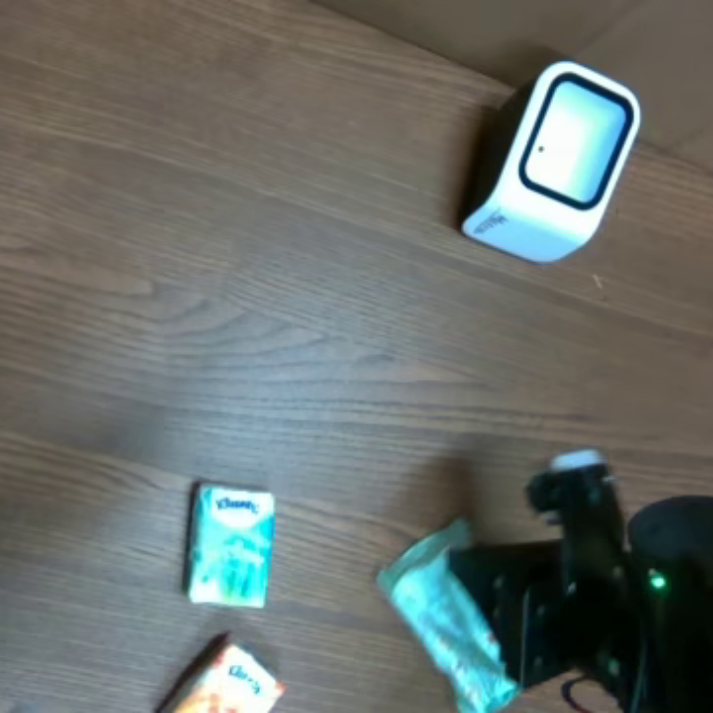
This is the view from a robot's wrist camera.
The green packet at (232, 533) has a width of 0.051 m.
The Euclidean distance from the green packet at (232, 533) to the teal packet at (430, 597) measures 0.161 m.
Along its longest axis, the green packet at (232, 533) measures 0.075 m.
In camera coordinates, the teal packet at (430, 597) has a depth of 0.470 m.
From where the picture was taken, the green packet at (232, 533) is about 0.418 m away.
